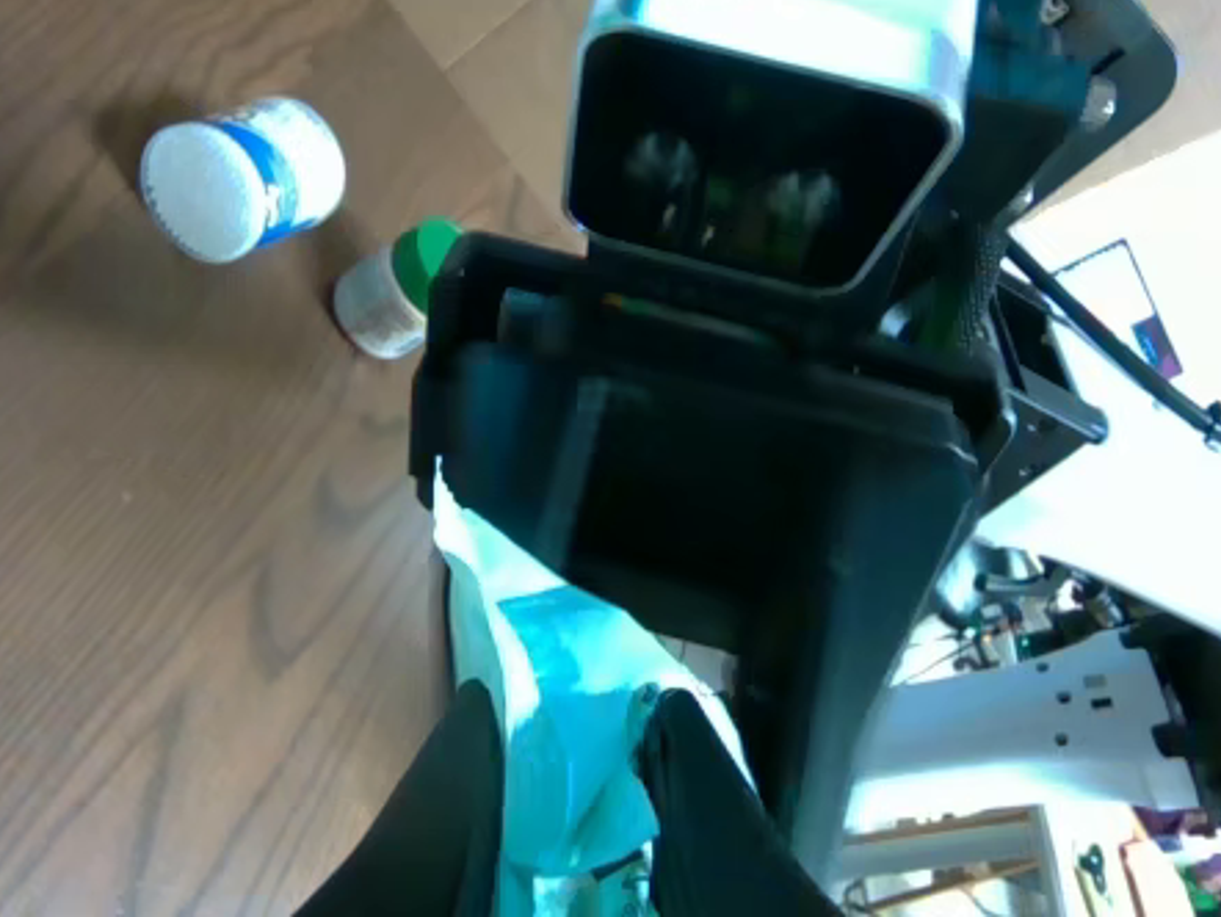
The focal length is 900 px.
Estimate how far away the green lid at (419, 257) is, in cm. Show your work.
Actual span: about 5.2 cm
Edge pixels: (403, 293), (436, 220)
Apparent span = sqrt((436 - 403)^2 + (293 - 220)^2) = 80 px
Distance from the camera = focal length * actual span / apparent span = 900 * 5.2 / 80 = 58.5 cm
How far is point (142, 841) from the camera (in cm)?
37.5
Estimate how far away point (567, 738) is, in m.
0.082
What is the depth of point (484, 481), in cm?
12.9
